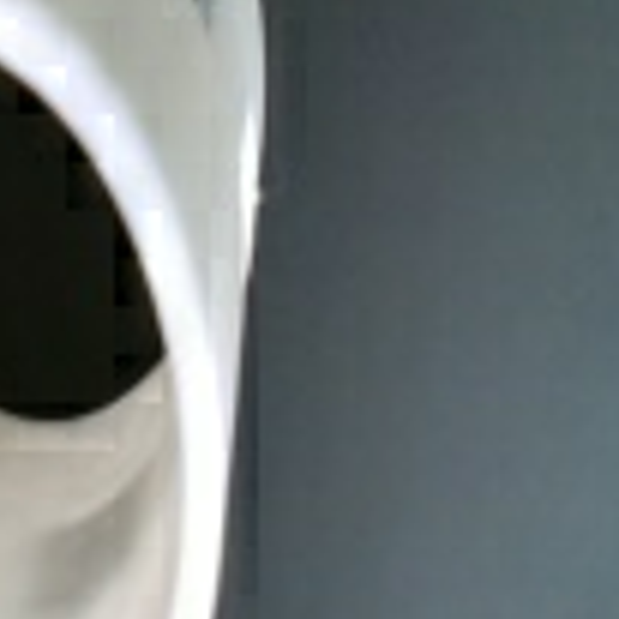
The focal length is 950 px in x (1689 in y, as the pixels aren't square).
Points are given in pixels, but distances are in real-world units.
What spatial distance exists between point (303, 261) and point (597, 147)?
61 millimetres

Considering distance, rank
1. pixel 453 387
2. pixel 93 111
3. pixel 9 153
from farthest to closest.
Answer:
pixel 453 387, pixel 9 153, pixel 93 111

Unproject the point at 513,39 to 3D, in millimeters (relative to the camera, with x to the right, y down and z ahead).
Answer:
(40, -31, 196)

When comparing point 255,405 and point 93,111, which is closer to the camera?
point 93,111

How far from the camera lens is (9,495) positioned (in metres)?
0.168

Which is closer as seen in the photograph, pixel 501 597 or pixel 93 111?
pixel 93 111

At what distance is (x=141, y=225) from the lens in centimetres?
8.9

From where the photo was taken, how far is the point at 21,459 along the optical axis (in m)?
0.184

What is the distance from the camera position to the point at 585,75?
200mm

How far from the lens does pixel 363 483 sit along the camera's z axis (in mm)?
210

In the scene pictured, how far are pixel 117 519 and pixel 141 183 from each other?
0.071 metres

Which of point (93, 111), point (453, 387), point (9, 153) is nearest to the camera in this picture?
point (93, 111)

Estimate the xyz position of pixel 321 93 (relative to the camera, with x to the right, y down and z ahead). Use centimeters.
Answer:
(0.2, -2.5, 19.3)

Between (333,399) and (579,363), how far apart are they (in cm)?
5.2

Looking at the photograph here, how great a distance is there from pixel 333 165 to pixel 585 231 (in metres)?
0.053

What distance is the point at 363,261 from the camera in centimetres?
20.1

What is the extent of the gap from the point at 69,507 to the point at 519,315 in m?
0.098

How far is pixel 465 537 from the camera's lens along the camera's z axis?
0.216 m

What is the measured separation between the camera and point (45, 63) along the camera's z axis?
84 millimetres

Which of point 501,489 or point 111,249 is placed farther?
point 501,489

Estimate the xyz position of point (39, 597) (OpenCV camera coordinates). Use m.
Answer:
(-0.041, 0.025, 0.143)

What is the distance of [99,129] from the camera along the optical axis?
0.282 feet

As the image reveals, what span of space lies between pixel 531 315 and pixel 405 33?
0.145ft
